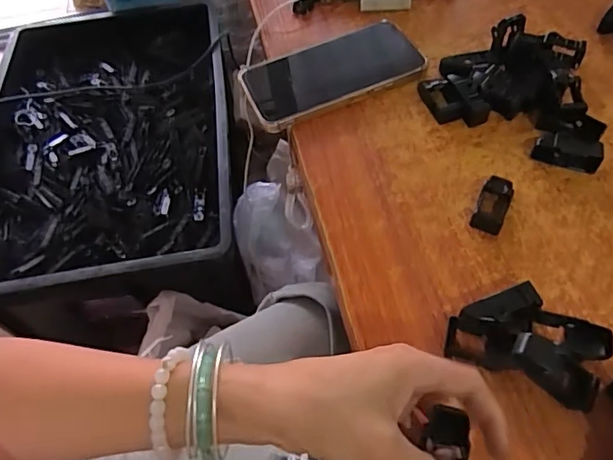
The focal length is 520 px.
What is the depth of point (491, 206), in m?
0.387
